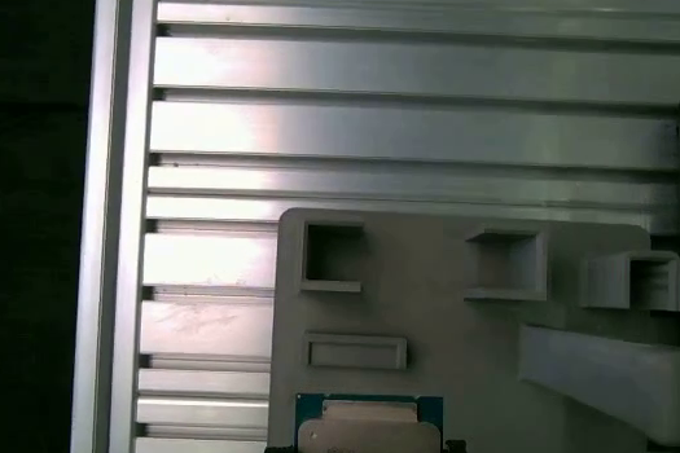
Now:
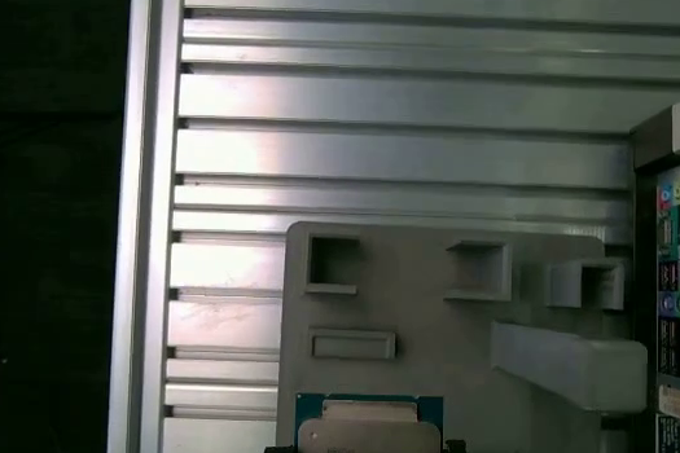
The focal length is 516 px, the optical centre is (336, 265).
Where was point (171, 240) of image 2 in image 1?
[145, 229]
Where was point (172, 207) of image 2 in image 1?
[146, 192]
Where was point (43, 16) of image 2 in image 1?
[31, 4]
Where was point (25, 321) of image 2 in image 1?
[12, 322]
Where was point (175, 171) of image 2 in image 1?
[149, 149]
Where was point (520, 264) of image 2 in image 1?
[551, 258]
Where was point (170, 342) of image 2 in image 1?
[143, 349]
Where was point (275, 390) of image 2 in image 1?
[265, 405]
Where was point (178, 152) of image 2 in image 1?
[152, 127]
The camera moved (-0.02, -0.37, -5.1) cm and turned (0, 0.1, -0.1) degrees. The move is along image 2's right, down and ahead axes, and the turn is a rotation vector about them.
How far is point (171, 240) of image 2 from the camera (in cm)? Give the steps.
Same point in image 1: (145, 229)
Lens distortion: small
With the camera's turn undone = (145, 229) rotated by (0, -0.1, 0.1) degrees = (144, 229)
Disparity in x = 144 - 171 = -27 px
Pixels from centre = 144 - 336 = -192 px
Depth = (focal length * move right - pixels from centre * move ahead) / disparity = (516 * (-0.02) - (-192) * (-5.1)) / (-27) = (-10.32 - 979.2) / (-27) = -989.52 / (-27) = 36.6 cm
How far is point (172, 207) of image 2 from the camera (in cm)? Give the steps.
Same point in image 1: (146, 192)
Lens distortion: small
With the camera's turn undone = (146, 192) rotated by (0, -0.1, 0.1) degrees = (145, 192)
Disparity in x = 145 - 172 = -27 px
Pixels from centre = 145 - 336 = -191 px
Depth = (focal length * move right - pixels from centre * move ahead) / disparity = (516 * (-0.02) - (-191) * (-5.1)) / (-27) = (-10.32 - 974.1) / (-27) = -984.42 / (-27) = 36.5 cm
